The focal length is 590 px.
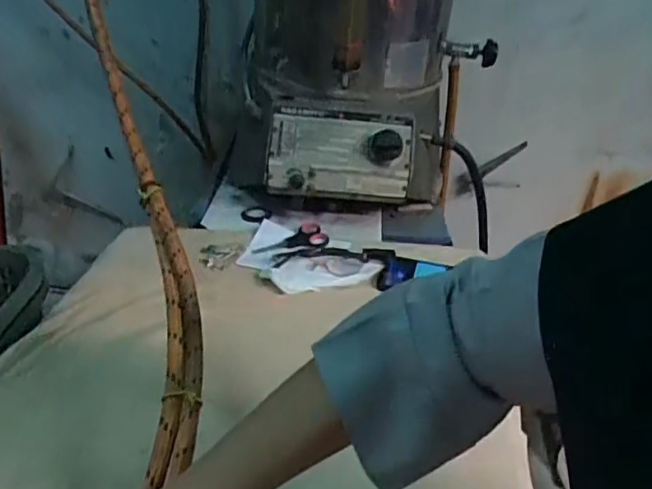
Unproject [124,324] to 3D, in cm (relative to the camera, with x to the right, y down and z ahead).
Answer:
(-25.0, 10.0, 74.2)

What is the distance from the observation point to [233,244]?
3.006 ft

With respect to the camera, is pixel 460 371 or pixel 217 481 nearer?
pixel 460 371

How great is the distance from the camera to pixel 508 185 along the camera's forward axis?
1495 mm

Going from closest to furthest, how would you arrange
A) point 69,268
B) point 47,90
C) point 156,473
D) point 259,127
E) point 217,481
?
1. point 217,481
2. point 156,473
3. point 259,127
4. point 47,90
5. point 69,268

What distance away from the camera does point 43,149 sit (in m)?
1.724

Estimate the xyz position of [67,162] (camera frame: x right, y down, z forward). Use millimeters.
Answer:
(-755, -240, 1752)

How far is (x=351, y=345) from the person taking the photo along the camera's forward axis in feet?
1.174

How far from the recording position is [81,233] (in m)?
1.794

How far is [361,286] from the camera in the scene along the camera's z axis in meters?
0.824

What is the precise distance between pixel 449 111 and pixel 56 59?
102.0 cm

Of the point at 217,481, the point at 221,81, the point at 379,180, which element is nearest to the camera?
the point at 217,481

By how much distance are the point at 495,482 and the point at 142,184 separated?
0.439m

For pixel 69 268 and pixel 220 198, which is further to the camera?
pixel 69 268

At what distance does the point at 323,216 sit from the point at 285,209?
0.223 feet

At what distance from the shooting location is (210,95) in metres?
1.499

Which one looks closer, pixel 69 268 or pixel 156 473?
pixel 156 473

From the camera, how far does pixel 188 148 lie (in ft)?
5.211

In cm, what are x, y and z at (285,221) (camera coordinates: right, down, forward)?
(-6.9, -4.0, 100.9)

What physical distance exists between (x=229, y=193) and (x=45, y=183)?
96.5cm

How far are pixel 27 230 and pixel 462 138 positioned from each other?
1335 millimetres

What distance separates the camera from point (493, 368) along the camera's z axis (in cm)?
33.0

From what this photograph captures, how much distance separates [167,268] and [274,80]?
51.5 centimetres
